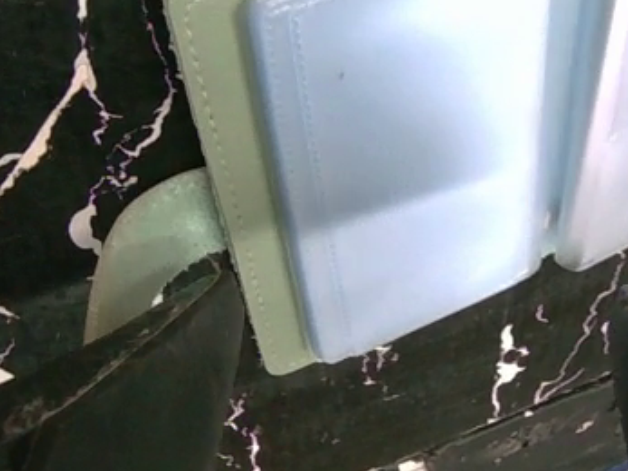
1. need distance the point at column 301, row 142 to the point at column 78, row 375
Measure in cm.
They're about 6.6 centimeters apart.
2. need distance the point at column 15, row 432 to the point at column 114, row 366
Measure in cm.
They're about 2.2 centimeters apart.
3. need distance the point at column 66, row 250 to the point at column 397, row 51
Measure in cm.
They're about 7.4 centimeters apart.
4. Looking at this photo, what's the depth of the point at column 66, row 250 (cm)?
15.8 centimeters.
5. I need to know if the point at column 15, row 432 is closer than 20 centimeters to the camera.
Yes.
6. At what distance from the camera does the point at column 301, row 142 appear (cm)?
Looks like 14.7 centimeters.
